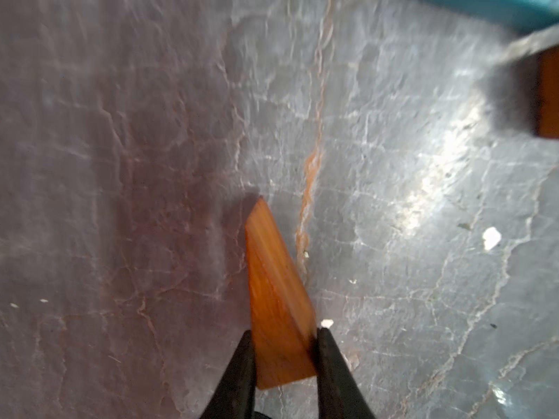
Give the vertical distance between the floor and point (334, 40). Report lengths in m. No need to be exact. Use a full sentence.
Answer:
Point (334, 40) is 0.00 meters above the floor.
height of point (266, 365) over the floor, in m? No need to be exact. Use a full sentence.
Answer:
Point (266, 365) is 0.04 meters above the floor.
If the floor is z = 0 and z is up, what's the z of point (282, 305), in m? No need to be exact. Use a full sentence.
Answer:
Point (282, 305) is 0.04 meters above the floor.
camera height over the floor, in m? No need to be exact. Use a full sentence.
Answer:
The lens's height over the floor is 0.10 meters.
